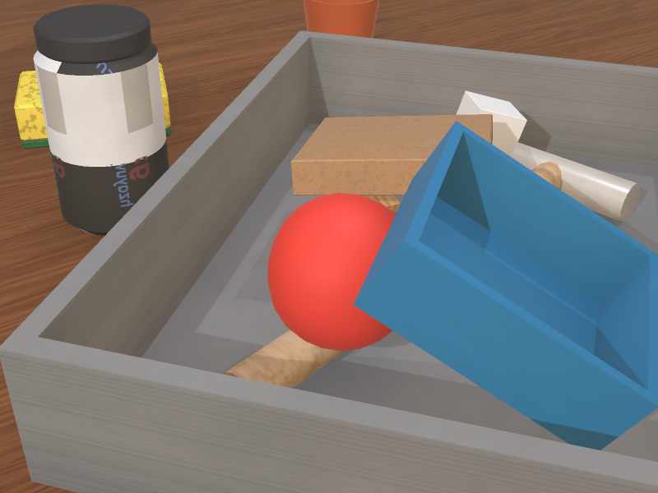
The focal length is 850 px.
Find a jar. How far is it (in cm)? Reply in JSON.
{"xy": [100, 110], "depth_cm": 49.2}
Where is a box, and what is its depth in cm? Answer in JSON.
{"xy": [373, 152], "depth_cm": 46.2}
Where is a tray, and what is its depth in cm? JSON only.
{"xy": [534, 272], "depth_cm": 40.7}
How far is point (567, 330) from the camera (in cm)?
38.8
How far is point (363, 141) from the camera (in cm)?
48.3
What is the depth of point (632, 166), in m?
0.629
